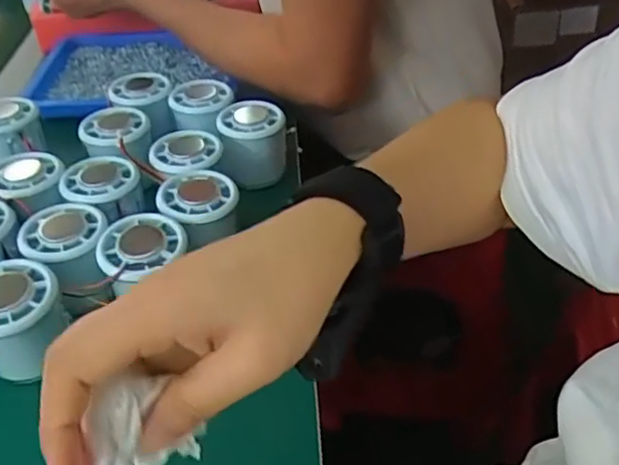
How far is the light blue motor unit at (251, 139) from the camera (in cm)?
54.4
